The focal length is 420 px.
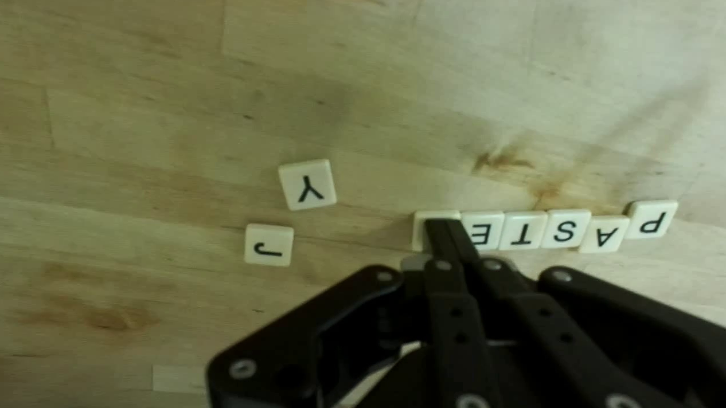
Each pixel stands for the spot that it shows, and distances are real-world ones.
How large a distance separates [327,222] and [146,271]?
0.080 metres

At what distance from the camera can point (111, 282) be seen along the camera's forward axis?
0.179 m

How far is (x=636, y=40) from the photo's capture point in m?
0.137

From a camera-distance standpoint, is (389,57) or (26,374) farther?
(26,374)

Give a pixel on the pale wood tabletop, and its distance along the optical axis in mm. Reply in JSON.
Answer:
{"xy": [167, 112], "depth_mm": 139}

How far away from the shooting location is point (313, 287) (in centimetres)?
19.0

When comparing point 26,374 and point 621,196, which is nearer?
point 621,196

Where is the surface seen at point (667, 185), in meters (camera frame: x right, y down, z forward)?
(0.125, -0.008, 0.173)

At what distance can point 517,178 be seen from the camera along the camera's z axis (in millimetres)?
165

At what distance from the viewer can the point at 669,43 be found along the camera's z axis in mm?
139

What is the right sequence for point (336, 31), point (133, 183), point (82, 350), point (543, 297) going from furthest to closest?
point (82, 350)
point (133, 183)
point (336, 31)
point (543, 297)

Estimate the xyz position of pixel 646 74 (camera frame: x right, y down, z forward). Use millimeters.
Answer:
(97, -45, 144)

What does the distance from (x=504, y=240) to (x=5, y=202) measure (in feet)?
0.627

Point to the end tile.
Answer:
(420, 231)

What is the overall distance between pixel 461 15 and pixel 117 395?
24.5cm

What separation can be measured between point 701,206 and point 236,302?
208mm

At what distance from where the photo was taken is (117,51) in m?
0.127

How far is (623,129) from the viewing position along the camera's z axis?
0.511 feet

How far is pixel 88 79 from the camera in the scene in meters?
0.131
